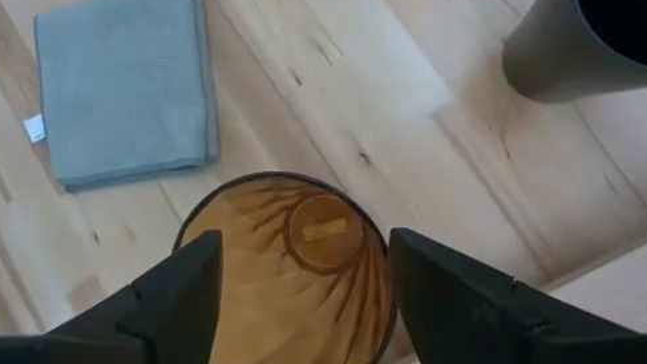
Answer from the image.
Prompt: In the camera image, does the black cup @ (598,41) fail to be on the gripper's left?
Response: Yes.

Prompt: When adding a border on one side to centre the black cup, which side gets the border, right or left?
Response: Right.

